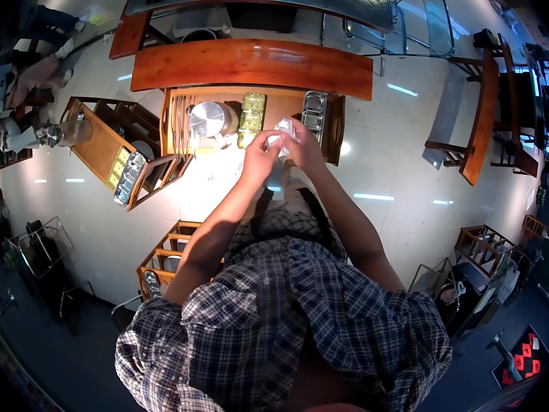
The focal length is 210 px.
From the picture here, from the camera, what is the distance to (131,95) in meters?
1.15

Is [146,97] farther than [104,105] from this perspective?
Yes

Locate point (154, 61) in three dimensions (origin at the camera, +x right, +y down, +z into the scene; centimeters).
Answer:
(-60.4, -71.9, 73.8)

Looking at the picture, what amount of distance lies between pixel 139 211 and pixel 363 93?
1742 millimetres

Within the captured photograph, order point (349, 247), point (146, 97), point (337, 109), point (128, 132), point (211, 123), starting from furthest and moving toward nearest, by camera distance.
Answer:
point (146, 97), point (128, 132), point (337, 109), point (211, 123), point (349, 247)

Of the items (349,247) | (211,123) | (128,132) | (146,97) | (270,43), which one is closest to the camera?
(349,247)

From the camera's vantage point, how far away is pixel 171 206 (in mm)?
1461

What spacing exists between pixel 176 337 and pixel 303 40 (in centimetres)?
159.1

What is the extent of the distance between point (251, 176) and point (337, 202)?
0.18 meters

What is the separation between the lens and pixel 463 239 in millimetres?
1834

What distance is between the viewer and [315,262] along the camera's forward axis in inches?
10.88

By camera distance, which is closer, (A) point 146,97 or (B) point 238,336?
(B) point 238,336

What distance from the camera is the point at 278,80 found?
31.63 inches

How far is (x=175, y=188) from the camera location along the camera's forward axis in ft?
4.62

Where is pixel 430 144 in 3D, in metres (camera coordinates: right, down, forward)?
(1.356, -0.519, 1.399)

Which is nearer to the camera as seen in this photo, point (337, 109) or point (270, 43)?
point (337, 109)

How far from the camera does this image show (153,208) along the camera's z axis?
1.43 meters

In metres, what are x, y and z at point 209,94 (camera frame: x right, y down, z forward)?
(-0.232, -0.396, 0.650)

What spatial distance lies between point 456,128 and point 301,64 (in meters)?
1.63

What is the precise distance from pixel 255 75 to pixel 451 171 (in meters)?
2.08

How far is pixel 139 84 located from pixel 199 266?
3.267ft

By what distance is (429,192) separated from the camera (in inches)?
62.81

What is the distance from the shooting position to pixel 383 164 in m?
1.46
